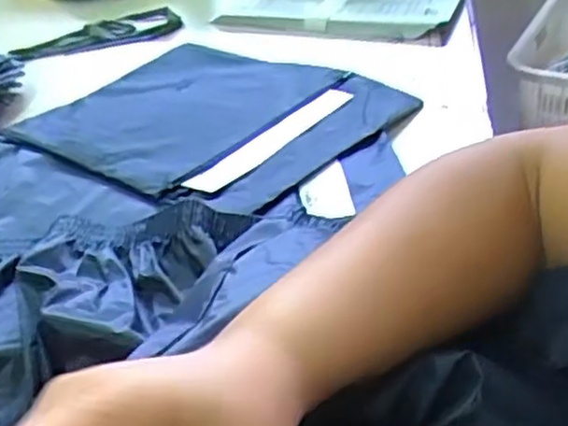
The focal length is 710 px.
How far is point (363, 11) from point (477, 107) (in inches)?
10.22

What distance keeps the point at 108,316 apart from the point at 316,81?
422mm

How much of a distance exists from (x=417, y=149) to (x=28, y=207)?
0.648 meters

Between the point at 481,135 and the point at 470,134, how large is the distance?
37 millimetres

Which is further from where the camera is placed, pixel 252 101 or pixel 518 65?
pixel 518 65

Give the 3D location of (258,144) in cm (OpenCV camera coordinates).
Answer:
(-2.6, -6.9, 70.9)

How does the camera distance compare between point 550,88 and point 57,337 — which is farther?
point 550,88

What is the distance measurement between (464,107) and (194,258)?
74.2cm

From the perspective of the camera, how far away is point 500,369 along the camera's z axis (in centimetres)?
31.1

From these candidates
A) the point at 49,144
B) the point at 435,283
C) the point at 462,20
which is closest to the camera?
the point at 435,283

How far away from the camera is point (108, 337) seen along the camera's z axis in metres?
0.393

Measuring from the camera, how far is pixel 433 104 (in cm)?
105.3

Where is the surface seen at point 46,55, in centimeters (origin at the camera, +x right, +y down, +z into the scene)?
(-31.8, -21.1, 94.6)

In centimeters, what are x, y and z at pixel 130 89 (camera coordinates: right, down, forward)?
(-18.0, -14.5, 82.8)

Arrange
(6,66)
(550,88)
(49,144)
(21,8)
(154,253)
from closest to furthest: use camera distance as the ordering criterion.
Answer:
(154,253), (49,144), (6,66), (21,8), (550,88)

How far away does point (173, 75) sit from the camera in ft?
2.857

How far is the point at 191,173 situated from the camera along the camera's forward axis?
0.612 metres

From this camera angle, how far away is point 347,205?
57.1cm

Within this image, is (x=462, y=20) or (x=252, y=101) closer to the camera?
(x=252, y=101)

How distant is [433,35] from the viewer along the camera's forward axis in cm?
90.9

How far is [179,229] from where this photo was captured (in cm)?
48.3

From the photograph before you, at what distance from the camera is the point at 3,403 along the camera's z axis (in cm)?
41.7

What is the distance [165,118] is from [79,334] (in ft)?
1.165
